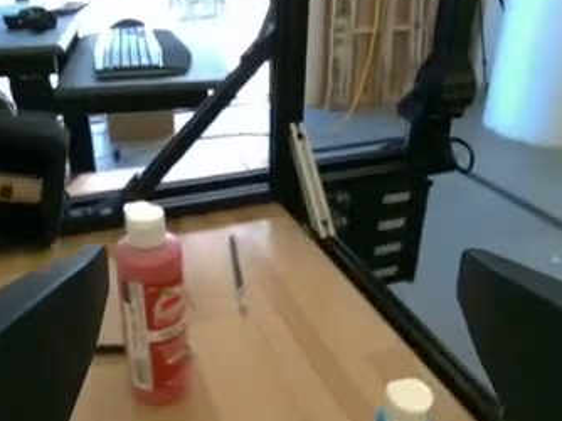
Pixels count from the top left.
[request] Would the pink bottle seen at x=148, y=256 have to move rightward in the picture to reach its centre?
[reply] yes
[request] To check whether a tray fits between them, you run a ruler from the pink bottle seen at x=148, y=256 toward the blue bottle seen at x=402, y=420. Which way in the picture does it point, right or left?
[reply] right
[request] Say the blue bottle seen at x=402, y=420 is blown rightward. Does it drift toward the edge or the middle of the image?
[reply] the edge
